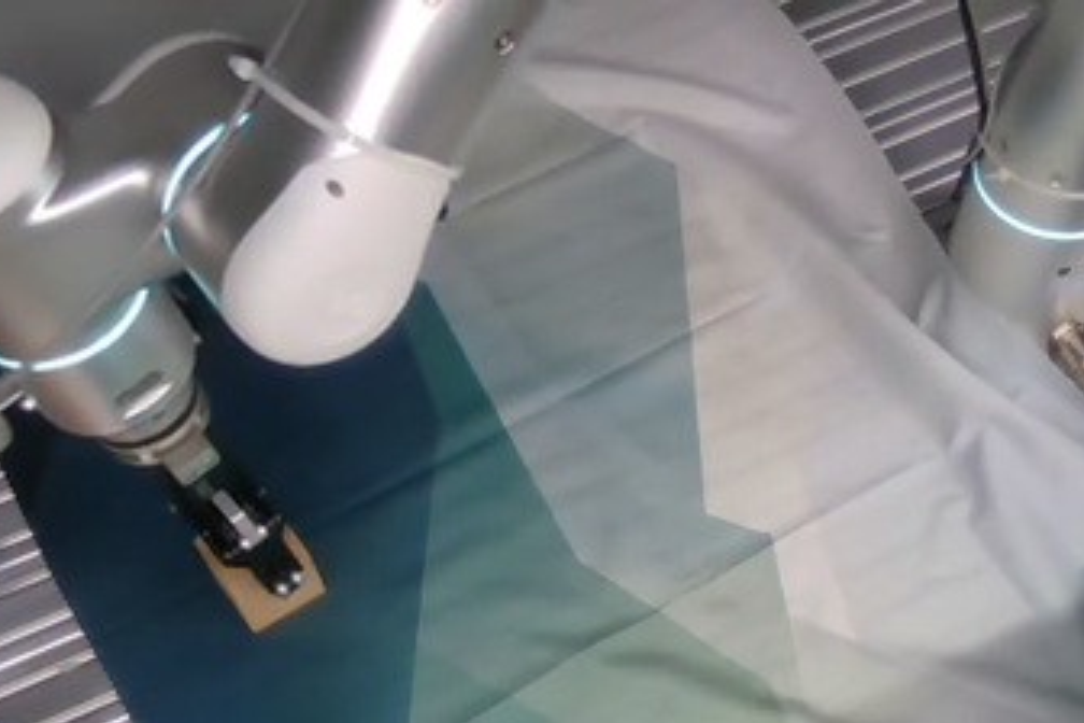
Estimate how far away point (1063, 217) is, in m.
1.06
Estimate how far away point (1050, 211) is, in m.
1.06
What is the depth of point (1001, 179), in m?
1.06
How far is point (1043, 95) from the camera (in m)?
0.99
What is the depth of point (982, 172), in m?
1.08
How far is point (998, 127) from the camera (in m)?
1.04
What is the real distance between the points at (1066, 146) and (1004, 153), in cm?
5.1
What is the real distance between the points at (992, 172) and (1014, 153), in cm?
3.4
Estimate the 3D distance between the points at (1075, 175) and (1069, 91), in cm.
7.2
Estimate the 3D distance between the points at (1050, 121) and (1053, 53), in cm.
4.9
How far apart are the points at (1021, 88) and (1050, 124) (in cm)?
3.1
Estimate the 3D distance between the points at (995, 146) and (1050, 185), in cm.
4.9
